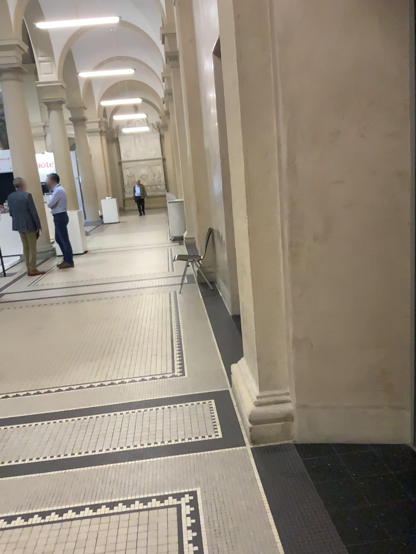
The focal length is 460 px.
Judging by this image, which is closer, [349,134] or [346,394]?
[349,134]

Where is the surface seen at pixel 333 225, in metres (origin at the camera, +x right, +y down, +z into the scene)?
(0.63, -0.25, 2.34)

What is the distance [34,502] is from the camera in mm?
2287

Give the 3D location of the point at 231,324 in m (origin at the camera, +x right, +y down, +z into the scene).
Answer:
(0.23, 0.49, 4.55)

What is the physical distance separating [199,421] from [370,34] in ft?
7.62

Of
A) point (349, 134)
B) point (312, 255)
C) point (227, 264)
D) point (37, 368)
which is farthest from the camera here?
point (227, 264)

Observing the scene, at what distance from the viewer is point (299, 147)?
2.28 m

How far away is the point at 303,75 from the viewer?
220 centimetres

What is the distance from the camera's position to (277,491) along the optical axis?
221cm

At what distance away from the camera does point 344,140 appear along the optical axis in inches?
88.2

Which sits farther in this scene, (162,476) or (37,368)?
(37,368)

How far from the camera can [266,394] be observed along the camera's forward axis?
8.83 feet

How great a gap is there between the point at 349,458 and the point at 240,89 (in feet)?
6.53

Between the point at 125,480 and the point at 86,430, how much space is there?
651 millimetres

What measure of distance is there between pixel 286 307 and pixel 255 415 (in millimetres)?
656

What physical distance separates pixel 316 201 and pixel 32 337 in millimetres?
3586

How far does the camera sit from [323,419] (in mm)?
2578

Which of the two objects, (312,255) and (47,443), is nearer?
(312,255)

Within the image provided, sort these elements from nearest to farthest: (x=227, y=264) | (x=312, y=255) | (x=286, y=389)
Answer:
(x=312, y=255)
(x=286, y=389)
(x=227, y=264)

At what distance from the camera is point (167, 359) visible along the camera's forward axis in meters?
3.99

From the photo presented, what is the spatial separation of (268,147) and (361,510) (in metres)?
1.78

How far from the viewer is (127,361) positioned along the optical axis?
401 centimetres

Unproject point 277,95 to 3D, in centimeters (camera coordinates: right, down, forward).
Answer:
(34, -88, 227)
